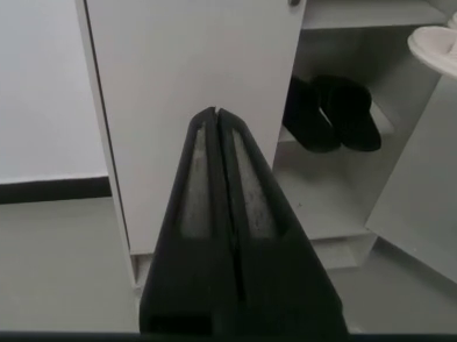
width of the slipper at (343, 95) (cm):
8
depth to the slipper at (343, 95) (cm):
63
